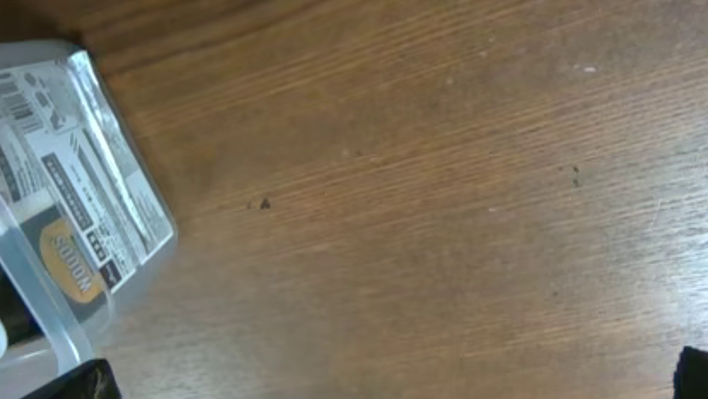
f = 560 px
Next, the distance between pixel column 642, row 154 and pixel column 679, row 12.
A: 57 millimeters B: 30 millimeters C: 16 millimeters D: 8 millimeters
A
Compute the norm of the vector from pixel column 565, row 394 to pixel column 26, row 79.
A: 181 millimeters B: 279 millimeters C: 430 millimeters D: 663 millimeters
B
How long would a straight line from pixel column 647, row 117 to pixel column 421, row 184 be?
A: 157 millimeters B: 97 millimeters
B
